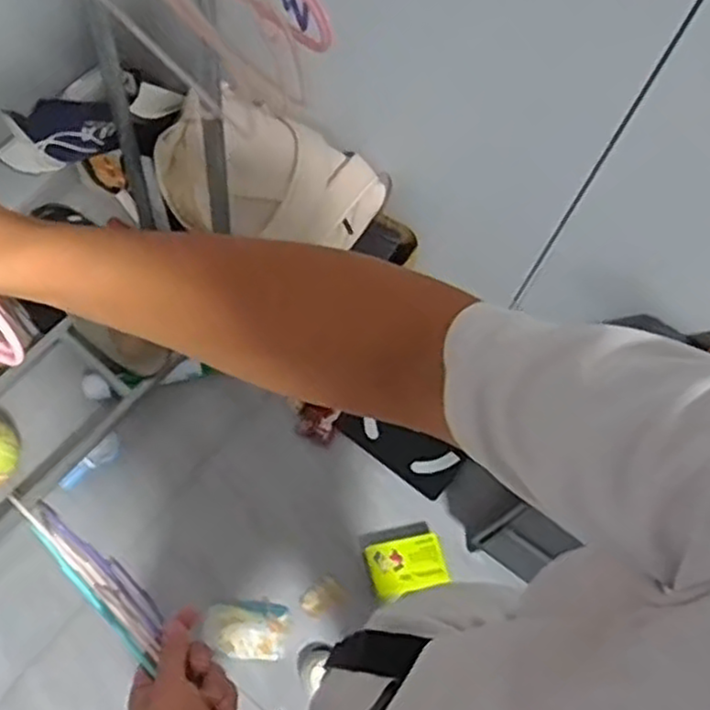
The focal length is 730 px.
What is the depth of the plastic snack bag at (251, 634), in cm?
143.8
